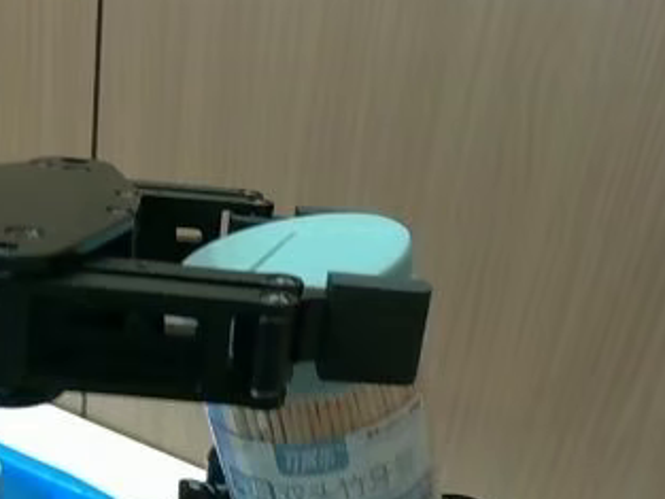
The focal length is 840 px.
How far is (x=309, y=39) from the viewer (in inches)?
22.61

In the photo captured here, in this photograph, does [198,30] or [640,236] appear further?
[198,30]

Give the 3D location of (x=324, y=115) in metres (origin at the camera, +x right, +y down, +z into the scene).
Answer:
(-0.006, -0.089, 0.579)

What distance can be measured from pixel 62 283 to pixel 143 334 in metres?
0.014

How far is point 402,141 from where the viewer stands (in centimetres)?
55.8

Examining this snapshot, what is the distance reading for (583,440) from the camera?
54.3 cm

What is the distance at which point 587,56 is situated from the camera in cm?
50.0

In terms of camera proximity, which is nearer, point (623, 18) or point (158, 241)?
point (158, 241)

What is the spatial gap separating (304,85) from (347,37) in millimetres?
44

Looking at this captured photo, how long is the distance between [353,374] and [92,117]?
0.571 meters

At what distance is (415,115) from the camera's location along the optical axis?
552 millimetres

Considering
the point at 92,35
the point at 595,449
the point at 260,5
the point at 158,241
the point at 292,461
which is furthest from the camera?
the point at 92,35

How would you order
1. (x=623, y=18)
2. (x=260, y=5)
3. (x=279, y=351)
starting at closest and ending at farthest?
1. (x=279, y=351)
2. (x=623, y=18)
3. (x=260, y=5)

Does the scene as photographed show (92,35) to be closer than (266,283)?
No

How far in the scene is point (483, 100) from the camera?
0.531 m

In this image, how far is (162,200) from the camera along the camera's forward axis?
19.5cm

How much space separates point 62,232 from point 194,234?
0.070 metres

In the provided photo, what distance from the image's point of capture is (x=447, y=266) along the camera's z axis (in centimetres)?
56.1

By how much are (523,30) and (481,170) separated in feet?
0.281

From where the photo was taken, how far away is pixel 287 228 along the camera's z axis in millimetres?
184

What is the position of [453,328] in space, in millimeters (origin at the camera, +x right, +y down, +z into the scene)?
(82, 54, 567)

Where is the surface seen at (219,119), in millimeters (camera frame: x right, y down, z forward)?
(-82, -92, 615)

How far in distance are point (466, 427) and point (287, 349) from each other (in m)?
0.473
